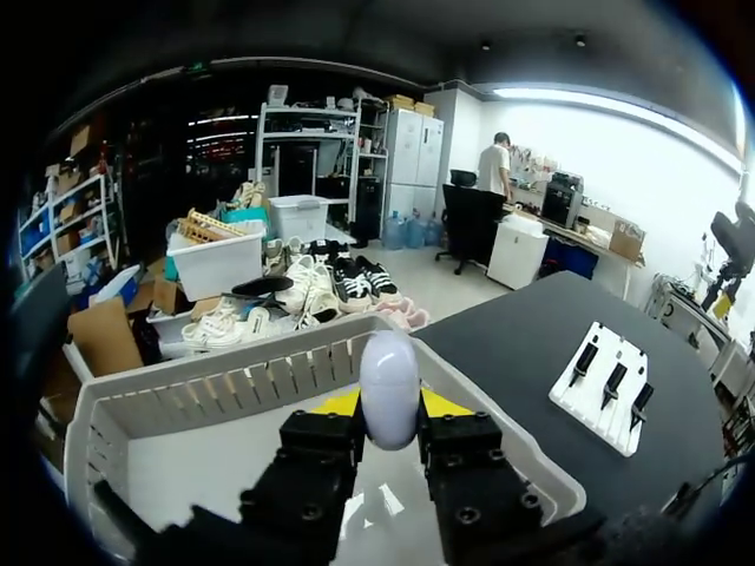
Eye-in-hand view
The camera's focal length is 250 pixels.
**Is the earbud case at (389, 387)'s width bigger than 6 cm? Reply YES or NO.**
NO

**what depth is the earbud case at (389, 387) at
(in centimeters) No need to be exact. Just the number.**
9

